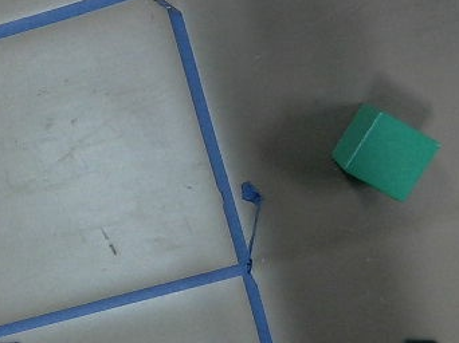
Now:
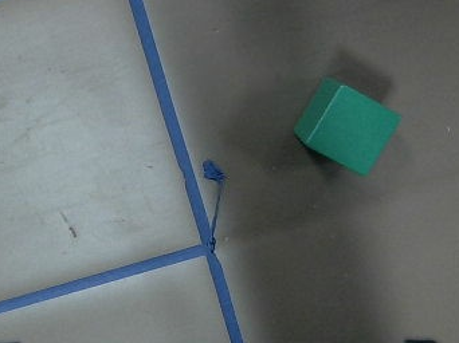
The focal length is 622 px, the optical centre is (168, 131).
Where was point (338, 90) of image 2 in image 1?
[377, 117]
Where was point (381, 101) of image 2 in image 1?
[420, 128]
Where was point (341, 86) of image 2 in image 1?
[380, 113]
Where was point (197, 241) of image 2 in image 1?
[234, 262]
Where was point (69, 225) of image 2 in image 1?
[109, 243]
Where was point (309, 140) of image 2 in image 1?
[347, 164]
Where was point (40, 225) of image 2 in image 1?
[82, 242]
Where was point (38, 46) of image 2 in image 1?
[84, 69]
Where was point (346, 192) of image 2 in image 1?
[383, 216]
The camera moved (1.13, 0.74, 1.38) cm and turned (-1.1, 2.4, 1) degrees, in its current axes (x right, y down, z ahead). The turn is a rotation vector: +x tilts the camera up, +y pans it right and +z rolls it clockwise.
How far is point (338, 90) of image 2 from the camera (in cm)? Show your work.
Match in image 1: (377, 117)
Lens distortion: small
Corrected for the turn = (377, 117) rotated by (1.1, -2.4, -1) degrees = (348, 102)
Shift in y = 102 - 90 = 12 px
Pixels from centre = 102 - 131 = -29 px
Depth = (focal length * move down - pixels from centre * move ahead) / shift = (622 * 0.74 - (-29) * 1.38) / 12 = (460.28 - (-40.02)) / 12 = 500.3 / 12 = 41.7 cm
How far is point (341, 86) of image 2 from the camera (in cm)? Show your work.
Match in image 1: (380, 113)
Lens distortion: small
Corrected for the turn = (380, 113) rotated by (1.1, -2.4, -1) degrees = (351, 98)
Shift in y = 98 - 86 = 12 px
Pixels from centre = 98 - 131 = -33 px
Depth = (focal length * move down - pixels from centre * move ahead) / shift = (622 * 0.74 - (-33) * 1.38) / 12 = (460.28 - (-45.54)) / 12 = 505.82 / 12 = 42.2 cm
